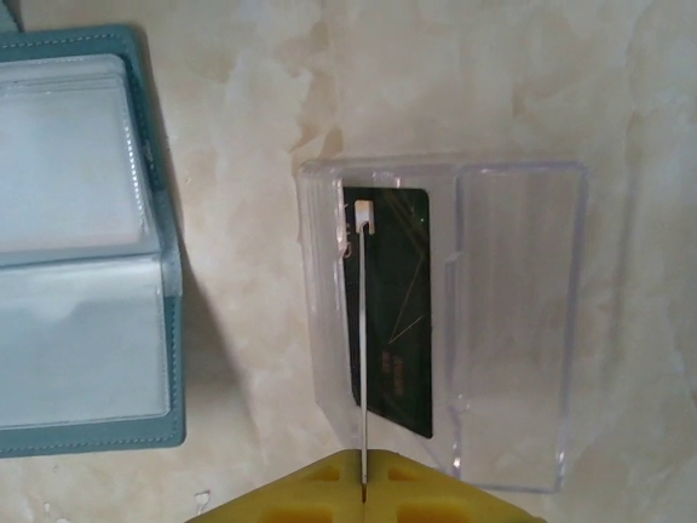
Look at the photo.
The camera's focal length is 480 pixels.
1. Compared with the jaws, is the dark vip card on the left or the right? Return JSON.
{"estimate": "right"}
